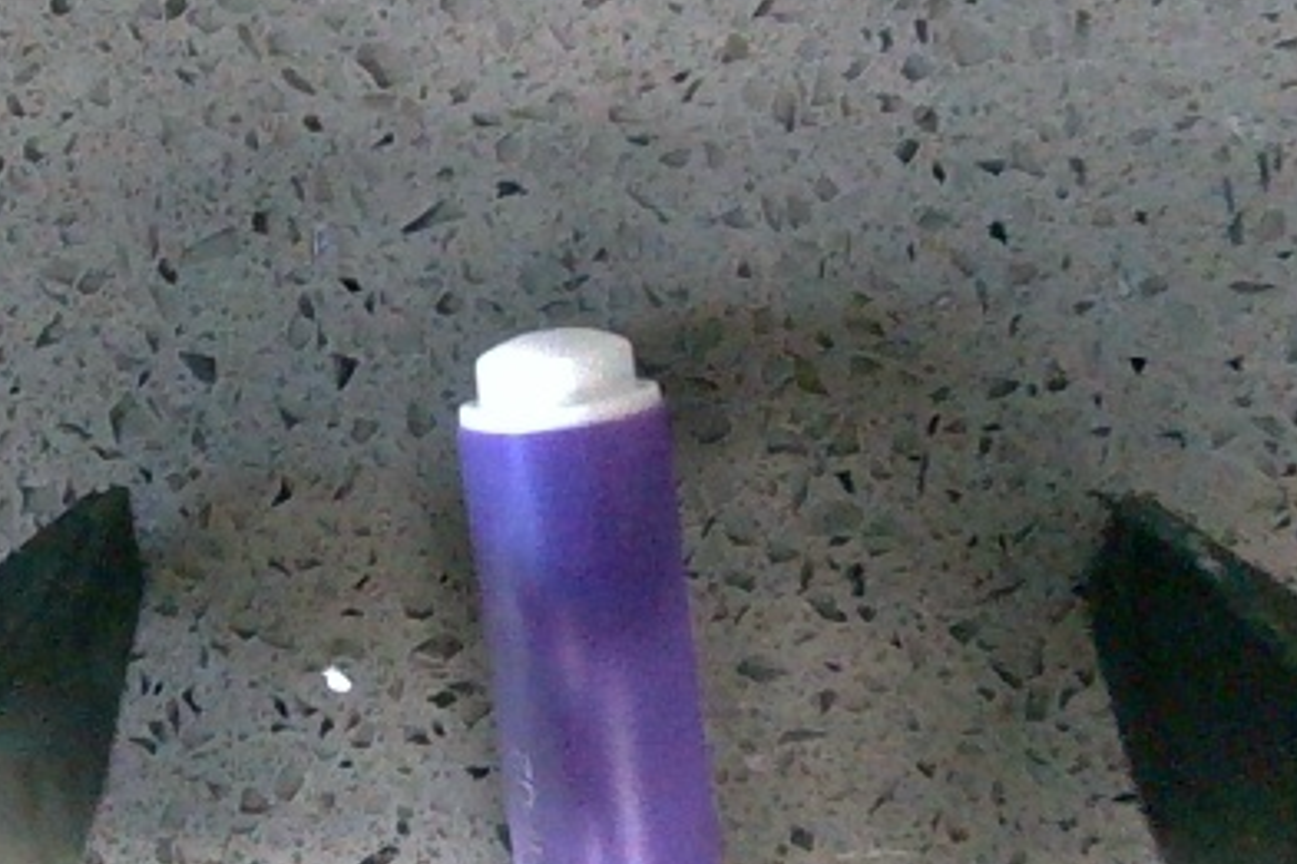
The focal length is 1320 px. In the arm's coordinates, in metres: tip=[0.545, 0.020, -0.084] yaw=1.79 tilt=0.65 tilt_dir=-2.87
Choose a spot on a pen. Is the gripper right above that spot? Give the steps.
Pen: at (590, 703)
Going straight down, the gripper lands at: (597, 548)
Gap right in the picture ≈ -0.001 m
Gap up in the picture ≈ -0.010 m
Picture right, in the arm's axes = (cos(yaw), sin(yaw)) = (cos(1.79), sin(1.79)) = (-0.217, 0.976)
Picture up, in the arm's axes = (-sin(yaw), cos(yaw)) = (-0.976, -0.217)
Move = gap right × picture right + gap up × picture up = -0.001 × (-0.217, 0.976) + (-0.010) × (-0.976, -0.217) = (0.010, 0.001) m
New position = tip + move = (0.545, 0.020) + (0.010, 0.001) = (0.555, 0.021) m
Length of the move = √(0.010² + 0.001²) = 0.010 m
Lined up (within 0.02 m)? 0.010 < 0.02, so yes
